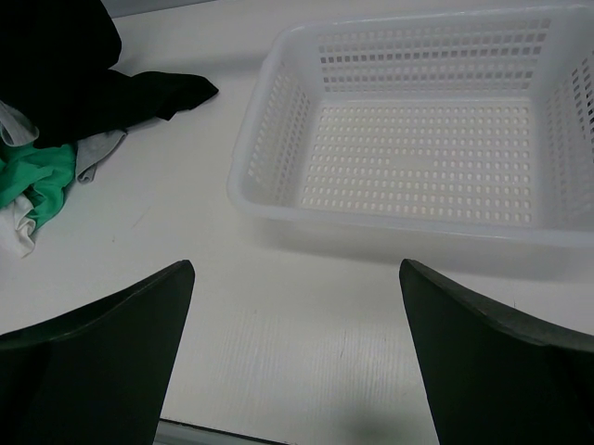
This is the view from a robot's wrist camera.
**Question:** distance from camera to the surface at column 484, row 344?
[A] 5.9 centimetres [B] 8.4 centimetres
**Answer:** [B]

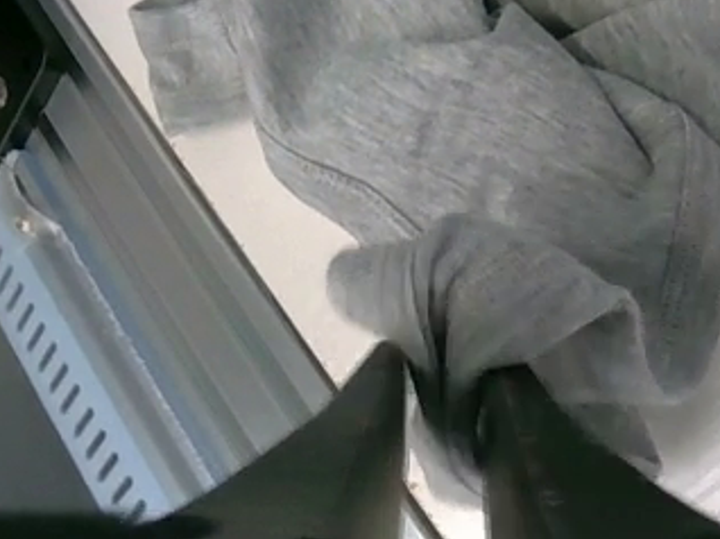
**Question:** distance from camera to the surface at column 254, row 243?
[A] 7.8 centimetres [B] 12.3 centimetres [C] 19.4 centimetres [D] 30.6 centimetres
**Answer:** [D]

